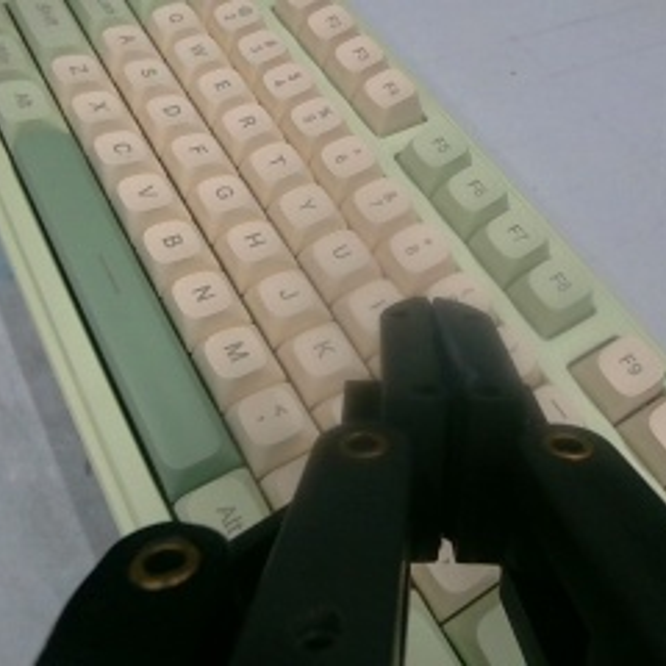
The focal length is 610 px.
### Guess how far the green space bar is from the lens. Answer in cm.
13.6 cm.

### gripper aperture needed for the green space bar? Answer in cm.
1.8 cm.

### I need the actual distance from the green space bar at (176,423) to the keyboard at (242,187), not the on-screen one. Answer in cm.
7.2 cm.

